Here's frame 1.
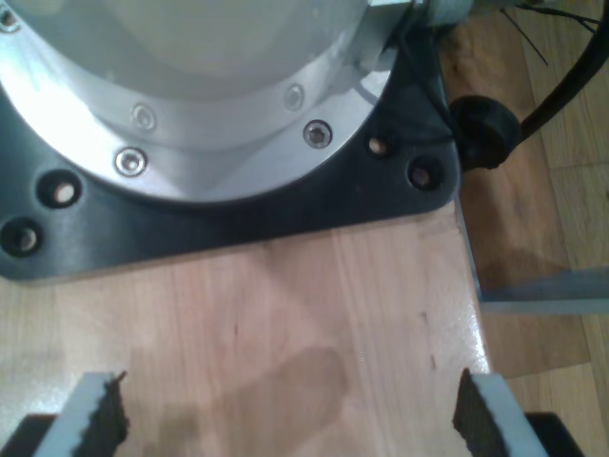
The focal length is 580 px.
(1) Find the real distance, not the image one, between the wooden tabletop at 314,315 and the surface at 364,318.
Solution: 1.6 centimeters
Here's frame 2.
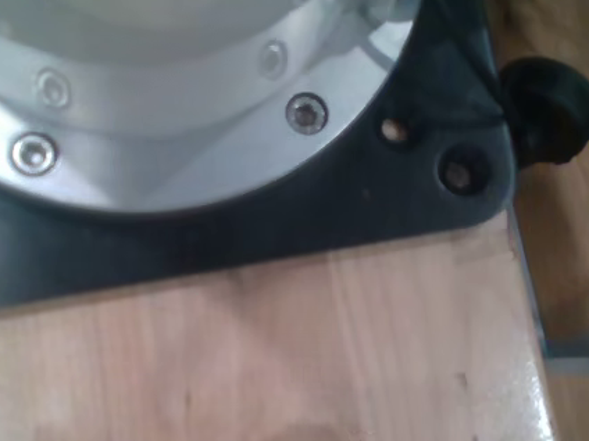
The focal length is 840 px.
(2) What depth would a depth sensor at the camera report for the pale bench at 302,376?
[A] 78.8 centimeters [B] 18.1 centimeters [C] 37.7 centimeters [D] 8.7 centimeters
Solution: [B] 18.1 centimeters
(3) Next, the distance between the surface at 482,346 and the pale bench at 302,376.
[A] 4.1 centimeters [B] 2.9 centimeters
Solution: [A] 4.1 centimeters
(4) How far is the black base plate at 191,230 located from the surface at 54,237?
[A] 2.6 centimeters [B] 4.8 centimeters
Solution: [A] 2.6 centimeters
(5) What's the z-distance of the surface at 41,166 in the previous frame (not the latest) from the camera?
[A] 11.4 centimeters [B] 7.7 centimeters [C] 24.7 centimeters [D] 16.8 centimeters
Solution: [D] 16.8 centimeters
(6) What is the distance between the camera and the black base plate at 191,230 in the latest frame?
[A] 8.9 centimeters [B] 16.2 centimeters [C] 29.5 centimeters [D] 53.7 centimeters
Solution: [B] 16.2 centimeters
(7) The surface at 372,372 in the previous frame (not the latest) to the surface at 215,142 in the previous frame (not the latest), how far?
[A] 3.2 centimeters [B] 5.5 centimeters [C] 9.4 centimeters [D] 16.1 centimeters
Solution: [C] 9.4 centimeters
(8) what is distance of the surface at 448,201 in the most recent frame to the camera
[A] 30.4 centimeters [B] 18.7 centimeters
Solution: [B] 18.7 centimeters
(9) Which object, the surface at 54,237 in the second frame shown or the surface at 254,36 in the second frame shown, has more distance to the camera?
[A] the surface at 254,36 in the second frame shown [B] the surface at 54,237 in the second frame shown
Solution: [B] the surface at 54,237 in the second frame shown
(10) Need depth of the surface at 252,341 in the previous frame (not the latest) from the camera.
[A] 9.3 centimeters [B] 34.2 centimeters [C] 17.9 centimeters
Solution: [C] 17.9 centimeters
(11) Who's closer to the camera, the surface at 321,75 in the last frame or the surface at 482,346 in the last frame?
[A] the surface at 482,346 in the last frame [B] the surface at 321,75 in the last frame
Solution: [B] the surface at 321,75 in the last frame
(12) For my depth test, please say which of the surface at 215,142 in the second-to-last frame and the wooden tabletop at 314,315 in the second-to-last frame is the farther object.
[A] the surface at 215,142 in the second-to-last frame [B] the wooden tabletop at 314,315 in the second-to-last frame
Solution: [B] the wooden tabletop at 314,315 in the second-to-last frame
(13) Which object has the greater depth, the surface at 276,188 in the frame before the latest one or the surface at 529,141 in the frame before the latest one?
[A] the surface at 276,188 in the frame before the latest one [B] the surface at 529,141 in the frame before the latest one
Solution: [B] the surface at 529,141 in the frame before the latest one
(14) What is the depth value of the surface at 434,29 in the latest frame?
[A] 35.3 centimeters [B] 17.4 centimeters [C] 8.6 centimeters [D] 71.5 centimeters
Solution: [B] 17.4 centimeters
